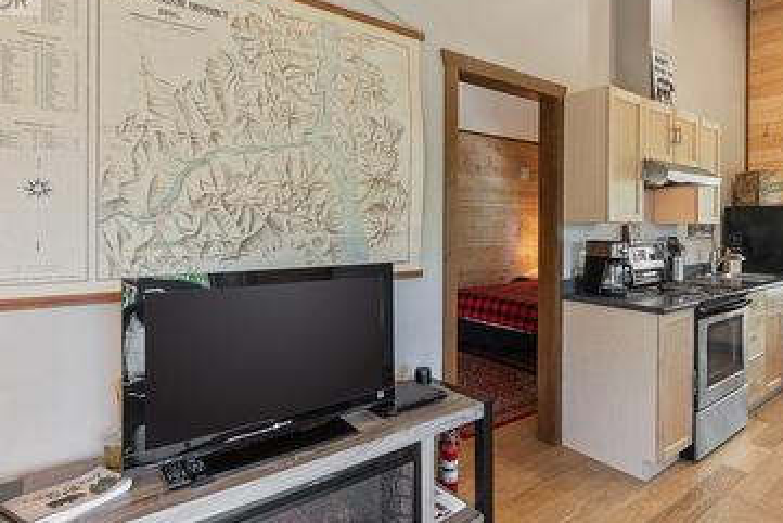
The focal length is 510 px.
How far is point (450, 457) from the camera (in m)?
2.266
